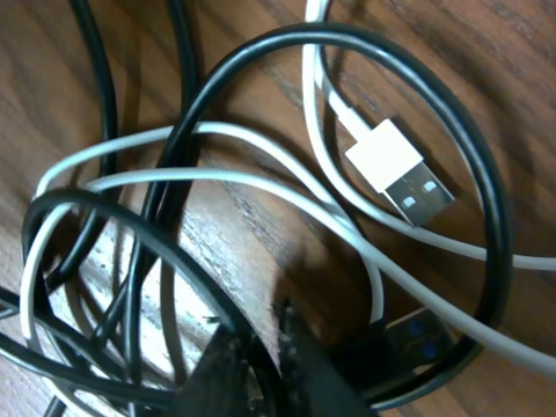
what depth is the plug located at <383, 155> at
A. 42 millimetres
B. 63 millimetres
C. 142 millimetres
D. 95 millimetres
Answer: D
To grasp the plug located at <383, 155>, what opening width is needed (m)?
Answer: 0.014 metres
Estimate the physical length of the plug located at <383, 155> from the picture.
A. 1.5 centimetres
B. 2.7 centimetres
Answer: B
